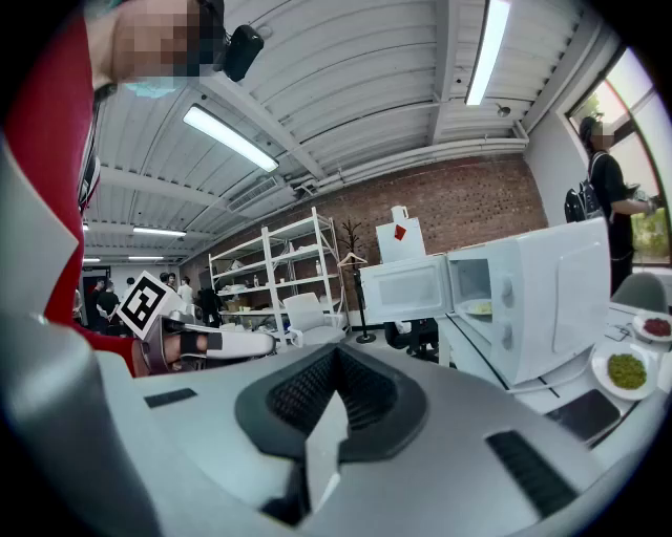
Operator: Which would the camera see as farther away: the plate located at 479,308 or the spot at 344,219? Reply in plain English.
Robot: The spot at 344,219 sits farther back.
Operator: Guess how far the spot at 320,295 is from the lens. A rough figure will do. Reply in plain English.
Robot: 2.6 m or so.
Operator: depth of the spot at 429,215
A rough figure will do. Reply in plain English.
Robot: That's 2.1 m.
